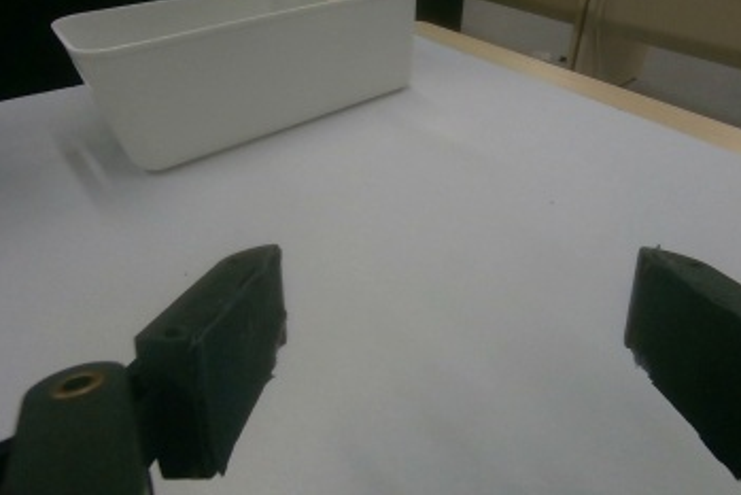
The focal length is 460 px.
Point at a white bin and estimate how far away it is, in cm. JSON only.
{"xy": [213, 66], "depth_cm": 32.9}
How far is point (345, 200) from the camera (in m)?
0.324
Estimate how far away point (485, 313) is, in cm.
24.9
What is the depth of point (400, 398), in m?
0.212
